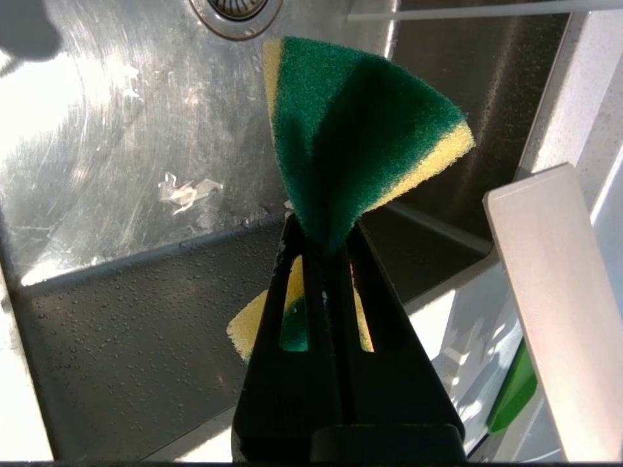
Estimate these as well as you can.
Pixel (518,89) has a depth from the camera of 18 in.
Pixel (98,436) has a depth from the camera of 10 in.
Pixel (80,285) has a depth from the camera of 15 in.
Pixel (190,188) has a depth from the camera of 17 in.
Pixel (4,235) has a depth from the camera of 13 in.
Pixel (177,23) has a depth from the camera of 14 in.
